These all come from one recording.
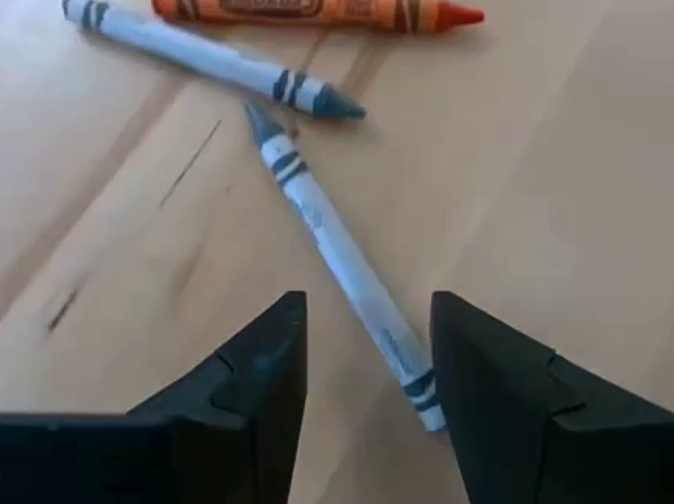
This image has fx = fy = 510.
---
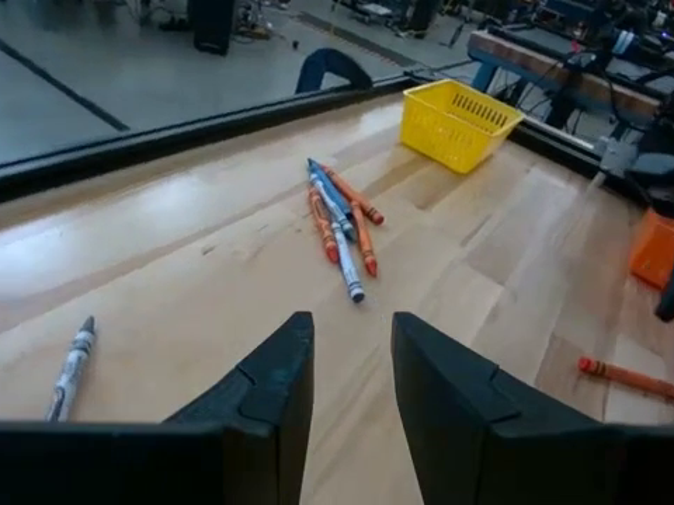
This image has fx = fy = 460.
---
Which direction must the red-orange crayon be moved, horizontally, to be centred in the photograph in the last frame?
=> left
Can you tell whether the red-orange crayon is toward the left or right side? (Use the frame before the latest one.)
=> left
